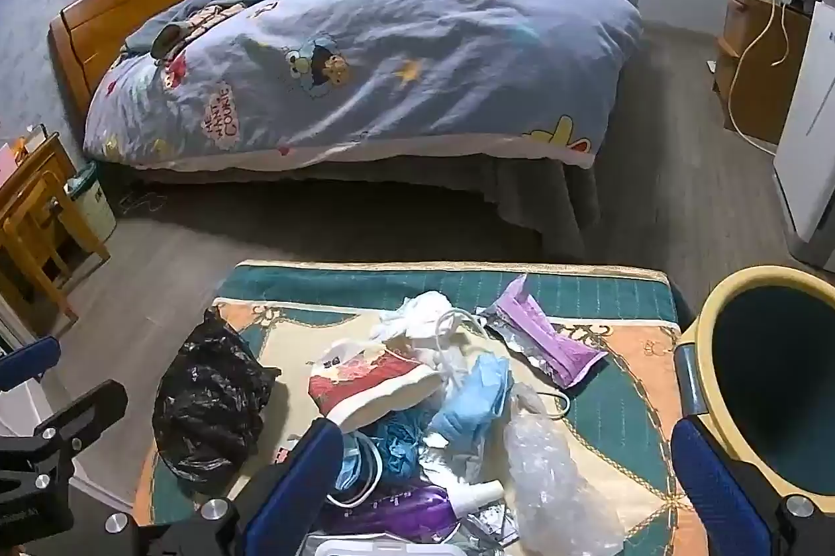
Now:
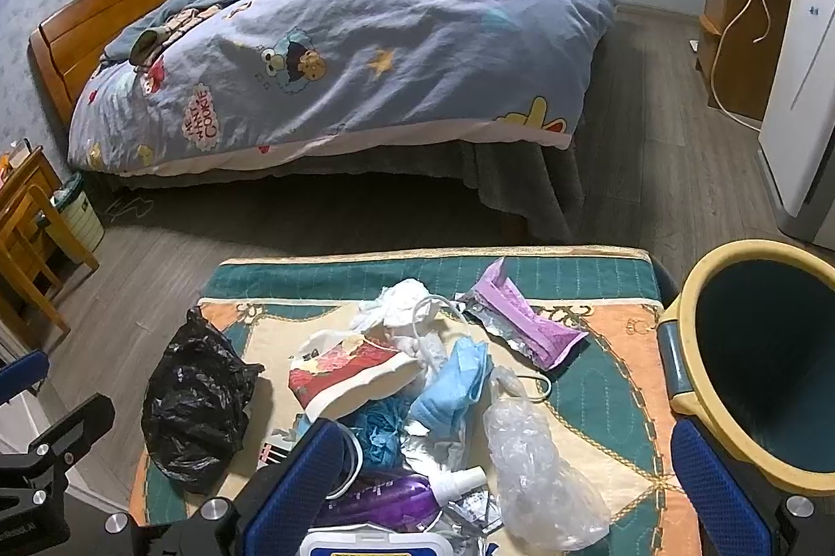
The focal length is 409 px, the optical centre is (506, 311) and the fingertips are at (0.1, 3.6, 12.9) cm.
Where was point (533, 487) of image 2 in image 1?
[552, 502]
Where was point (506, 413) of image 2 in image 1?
[526, 429]
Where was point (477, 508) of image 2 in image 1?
[493, 521]
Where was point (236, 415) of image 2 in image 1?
[252, 419]
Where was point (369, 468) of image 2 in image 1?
[387, 478]
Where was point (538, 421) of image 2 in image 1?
[557, 438]
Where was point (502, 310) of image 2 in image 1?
[524, 326]
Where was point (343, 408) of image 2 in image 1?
[365, 418]
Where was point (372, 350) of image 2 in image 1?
[393, 361]
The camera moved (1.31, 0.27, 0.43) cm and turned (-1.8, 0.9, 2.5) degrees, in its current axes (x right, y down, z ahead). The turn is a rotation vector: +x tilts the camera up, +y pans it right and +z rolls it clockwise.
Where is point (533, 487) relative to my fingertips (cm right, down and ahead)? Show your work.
In image 1: (552, 502)
Lens distortion: too large to triangulate
Depth by eye ≈ 22.5 cm
Right of the camera ≈ 1.6 cm
Down from the camera ≈ 10.4 cm
Offset = (right, down, depth) − fingertips = (1.6, 10.4, 22.5) − (0.1, 3.6, 12.9) = (1.5, 6.8, 9.6) cm
Between the fingers? no
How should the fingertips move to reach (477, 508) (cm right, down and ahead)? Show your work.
In image 1: (493, 521)
Lens distortion: too large to triangulate
Depth by eye ≈ 25.4 cm
Right of the camera ≈ -2.0 cm
Down from the camera ≈ 13.4 cm
Offset = (right, down, depth) − fingertips = (-2.0, 13.4, 25.4) − (0.1, 3.6, 12.9) = (-2.1, 9.8, 12.5) cm
Between the fingers? no
